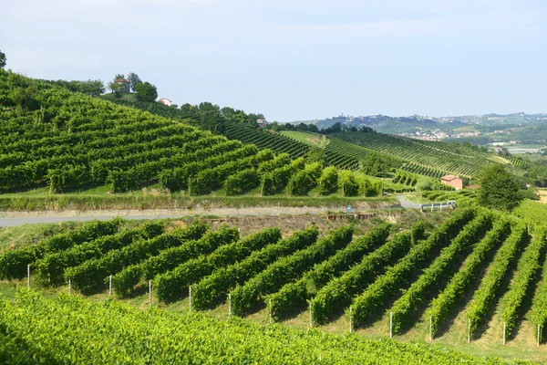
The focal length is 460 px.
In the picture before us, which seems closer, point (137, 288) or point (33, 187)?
point (137, 288)

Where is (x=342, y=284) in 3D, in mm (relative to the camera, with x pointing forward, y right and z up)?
(25219, 3737, -5519)

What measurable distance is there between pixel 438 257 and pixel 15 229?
28.6 m

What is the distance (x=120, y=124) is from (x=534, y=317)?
4445cm

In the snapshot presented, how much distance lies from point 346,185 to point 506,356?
28598 millimetres

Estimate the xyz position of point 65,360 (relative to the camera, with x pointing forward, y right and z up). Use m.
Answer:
(12.52, -5.62, -4.81)

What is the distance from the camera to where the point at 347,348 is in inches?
710

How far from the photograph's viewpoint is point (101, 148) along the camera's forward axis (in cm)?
4669

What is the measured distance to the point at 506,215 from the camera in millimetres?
47656

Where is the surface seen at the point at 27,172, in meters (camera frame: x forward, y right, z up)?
(39.44, -20.86, 0.89)

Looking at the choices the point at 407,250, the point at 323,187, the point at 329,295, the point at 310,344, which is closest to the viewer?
the point at 310,344

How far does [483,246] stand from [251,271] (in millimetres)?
18527

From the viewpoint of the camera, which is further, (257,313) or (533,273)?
(533,273)

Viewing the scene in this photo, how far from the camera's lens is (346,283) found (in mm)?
25562

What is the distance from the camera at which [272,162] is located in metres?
50.6

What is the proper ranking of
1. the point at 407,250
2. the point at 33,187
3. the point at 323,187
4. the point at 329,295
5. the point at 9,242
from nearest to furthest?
the point at 329,295, the point at 9,242, the point at 407,250, the point at 33,187, the point at 323,187

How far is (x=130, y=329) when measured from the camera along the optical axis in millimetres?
15031

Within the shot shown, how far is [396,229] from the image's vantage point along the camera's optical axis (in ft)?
127

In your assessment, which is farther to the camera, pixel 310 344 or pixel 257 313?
pixel 257 313

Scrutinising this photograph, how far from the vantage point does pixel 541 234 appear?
38.6 m

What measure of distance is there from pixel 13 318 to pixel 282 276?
47.1 ft

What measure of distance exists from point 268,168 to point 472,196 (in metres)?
33.3

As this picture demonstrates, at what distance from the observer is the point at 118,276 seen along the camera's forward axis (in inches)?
941
